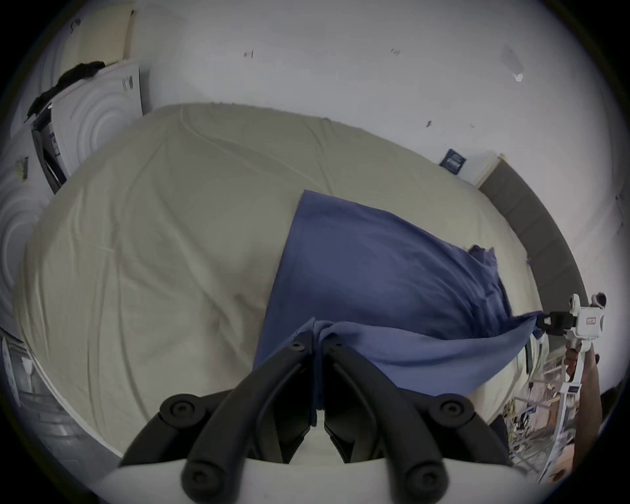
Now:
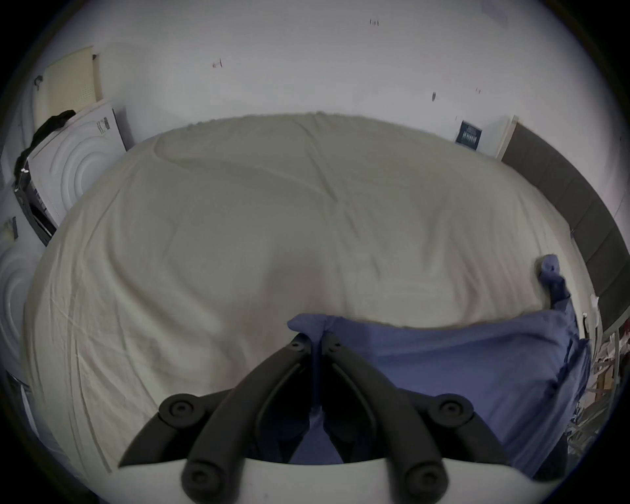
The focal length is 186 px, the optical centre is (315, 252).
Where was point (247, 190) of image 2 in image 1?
[276, 179]
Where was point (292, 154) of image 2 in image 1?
[306, 158]
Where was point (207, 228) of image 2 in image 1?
[252, 199]
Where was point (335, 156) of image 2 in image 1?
[335, 166]
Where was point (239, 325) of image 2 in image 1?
[276, 254]
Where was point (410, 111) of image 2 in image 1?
[404, 132]
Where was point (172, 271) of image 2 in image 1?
[229, 221]
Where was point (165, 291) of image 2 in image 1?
[224, 232]
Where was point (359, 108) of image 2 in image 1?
[361, 121]
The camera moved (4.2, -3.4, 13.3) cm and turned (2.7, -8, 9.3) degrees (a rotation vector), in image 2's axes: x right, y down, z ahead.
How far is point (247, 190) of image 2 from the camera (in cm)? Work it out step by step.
Match in image 1: (276, 179)
Lens distortion: small
Corrected for the turn = (276, 179) rotated by (-2.7, 8, -9.3) degrees = (293, 195)
Shift in x = 293 - 247 = 46 px
Pixels from centre = 293 - 315 = -22 px
Depth = (focal length * move right - pixels from centre * move ahead) / shift = (186 * 4.2 - (-22) * 13.3) / 46 = (781.2 - (-292.6)) / 46 = 1073.8 / 46 = 23.3 cm
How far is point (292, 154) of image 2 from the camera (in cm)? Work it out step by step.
Match in image 1: (306, 158)
Lens distortion: too large to triangulate
Depth ~ 29.8 cm
